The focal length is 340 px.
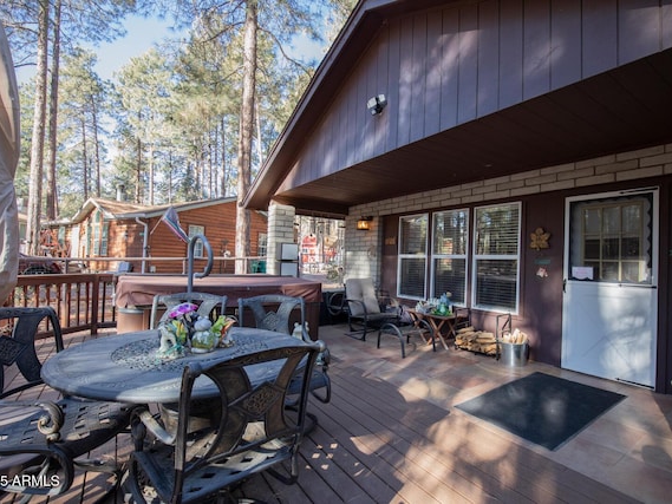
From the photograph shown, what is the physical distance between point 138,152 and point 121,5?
1519 centimetres

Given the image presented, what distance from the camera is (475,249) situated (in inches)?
189

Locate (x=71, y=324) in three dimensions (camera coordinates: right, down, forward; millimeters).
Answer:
(-3954, 1080, 5238)

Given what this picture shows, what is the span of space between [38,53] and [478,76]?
1103 centimetres

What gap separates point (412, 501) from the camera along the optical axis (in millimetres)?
1686

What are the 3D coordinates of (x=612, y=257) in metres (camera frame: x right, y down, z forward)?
(2.95, 0.06, 3.43)

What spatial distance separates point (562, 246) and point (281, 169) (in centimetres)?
407

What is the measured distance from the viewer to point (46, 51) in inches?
342

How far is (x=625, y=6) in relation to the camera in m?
1.85

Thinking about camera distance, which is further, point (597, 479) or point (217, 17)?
point (217, 17)

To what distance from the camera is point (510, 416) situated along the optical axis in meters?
2.58

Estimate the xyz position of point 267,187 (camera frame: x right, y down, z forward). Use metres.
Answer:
(-1.17, -1.12, 5.86)

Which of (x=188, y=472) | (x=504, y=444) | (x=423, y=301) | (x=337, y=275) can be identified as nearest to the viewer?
(x=188, y=472)

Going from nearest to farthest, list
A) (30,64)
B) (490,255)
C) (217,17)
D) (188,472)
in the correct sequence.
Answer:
1. (188,472)
2. (490,255)
3. (217,17)
4. (30,64)

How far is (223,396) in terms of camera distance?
3.76ft

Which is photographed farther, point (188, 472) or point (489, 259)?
point (489, 259)

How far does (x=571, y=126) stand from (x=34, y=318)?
13.4 ft

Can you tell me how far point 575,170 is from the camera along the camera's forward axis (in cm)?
369

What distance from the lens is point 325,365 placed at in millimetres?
2201

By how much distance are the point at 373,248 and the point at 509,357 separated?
3.22 m

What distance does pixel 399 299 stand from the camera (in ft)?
19.6

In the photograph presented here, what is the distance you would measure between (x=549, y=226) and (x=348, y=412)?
3210mm

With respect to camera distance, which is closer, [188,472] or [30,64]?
[188,472]
